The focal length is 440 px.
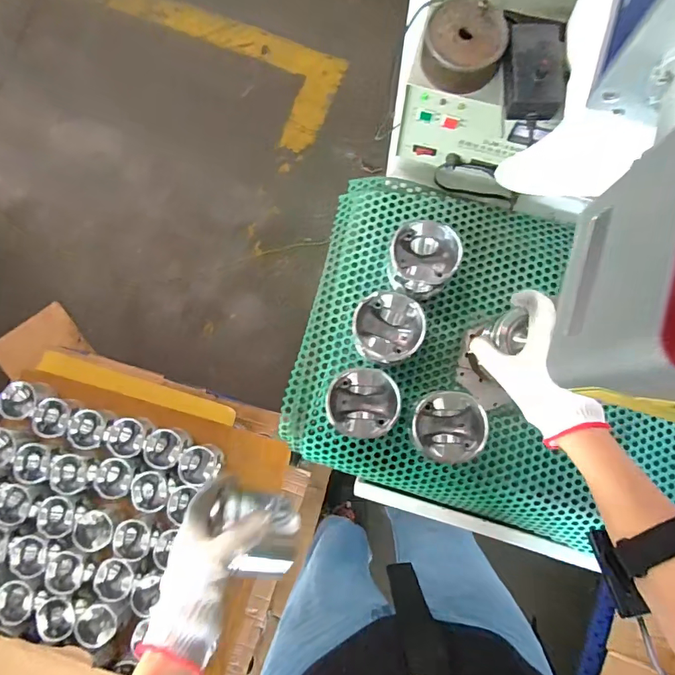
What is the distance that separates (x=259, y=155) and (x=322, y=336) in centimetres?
103.9

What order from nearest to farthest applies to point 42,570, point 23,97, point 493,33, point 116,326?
1. point 493,33
2. point 42,570
3. point 116,326
4. point 23,97

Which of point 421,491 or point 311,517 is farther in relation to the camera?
point 311,517

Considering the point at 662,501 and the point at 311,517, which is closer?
the point at 662,501

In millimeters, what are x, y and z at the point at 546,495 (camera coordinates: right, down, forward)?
(252, 190, 513)

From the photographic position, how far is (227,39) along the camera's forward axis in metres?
1.420

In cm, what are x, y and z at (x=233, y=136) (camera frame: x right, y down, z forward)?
(-32.4, -63.1, 142.3)

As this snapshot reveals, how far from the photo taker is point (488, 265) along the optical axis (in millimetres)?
560

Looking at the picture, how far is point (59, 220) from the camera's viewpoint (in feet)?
4.585

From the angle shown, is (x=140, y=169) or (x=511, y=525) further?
(x=140, y=169)

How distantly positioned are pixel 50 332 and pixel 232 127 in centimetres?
82.4

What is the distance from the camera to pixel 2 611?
88.3 centimetres

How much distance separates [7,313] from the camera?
134.1 centimetres

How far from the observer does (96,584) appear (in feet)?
2.875

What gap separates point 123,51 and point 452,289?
156.6 cm

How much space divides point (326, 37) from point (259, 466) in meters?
2.090

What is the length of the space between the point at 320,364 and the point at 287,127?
1.134 m

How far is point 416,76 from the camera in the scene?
470 mm

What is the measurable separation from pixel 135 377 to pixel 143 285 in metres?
0.359

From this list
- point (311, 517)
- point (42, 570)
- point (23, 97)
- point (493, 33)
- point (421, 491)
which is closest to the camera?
point (493, 33)

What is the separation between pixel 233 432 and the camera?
3.330 feet

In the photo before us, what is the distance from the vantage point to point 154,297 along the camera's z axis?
1.339m

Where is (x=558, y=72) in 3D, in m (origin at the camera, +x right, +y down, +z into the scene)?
(0.220, -0.262, 0.435)
